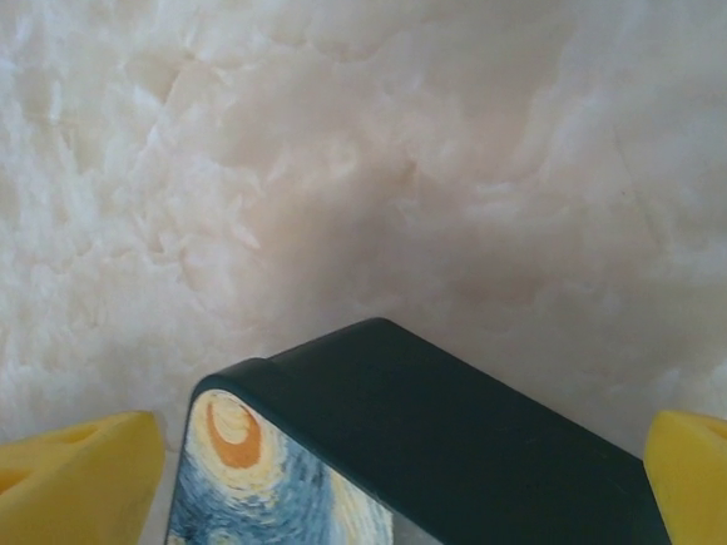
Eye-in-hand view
The starry-print box lid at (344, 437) sits 3 centimeters from the gripper's fingertips.
